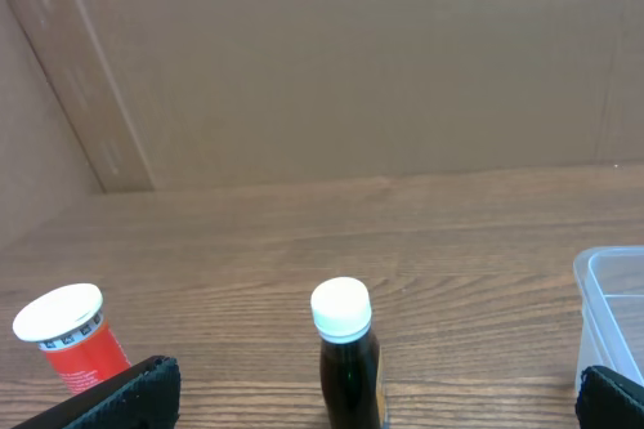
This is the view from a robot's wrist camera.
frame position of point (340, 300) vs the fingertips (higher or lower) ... higher
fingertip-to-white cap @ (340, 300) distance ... 115 millimeters
